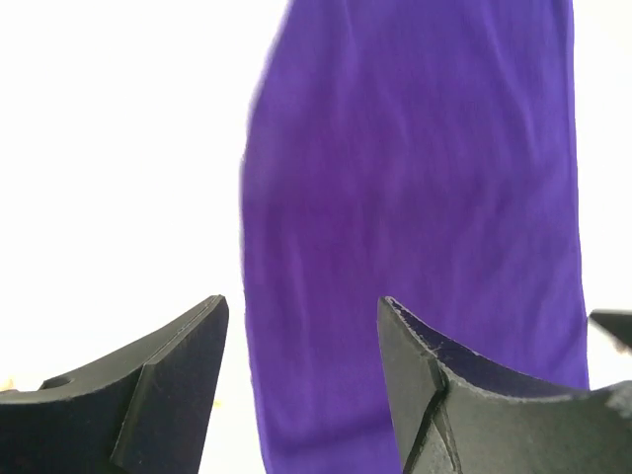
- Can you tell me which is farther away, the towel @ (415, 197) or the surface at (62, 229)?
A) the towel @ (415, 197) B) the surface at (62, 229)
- A
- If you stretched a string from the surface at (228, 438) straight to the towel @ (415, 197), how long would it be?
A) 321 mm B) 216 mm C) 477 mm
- B
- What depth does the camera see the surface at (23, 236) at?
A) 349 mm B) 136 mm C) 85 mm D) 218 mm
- D
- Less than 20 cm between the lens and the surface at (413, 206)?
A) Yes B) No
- B
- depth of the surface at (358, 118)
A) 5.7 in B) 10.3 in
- B
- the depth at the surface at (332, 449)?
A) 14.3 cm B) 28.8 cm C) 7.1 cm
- B
